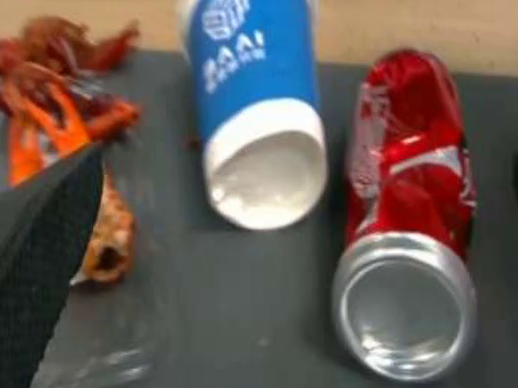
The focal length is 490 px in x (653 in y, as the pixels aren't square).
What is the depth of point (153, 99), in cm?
34.8
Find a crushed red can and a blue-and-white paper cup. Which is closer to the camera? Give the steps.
Crushed red can: pixel (403, 282), depth: about 18.5 cm
Blue-and-white paper cup: pixel (248, 1), depth: about 27.5 cm
Compare the depths: 18.5 < 27.5
Closer: crushed red can
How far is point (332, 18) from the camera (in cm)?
45.0
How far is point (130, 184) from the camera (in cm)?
28.5
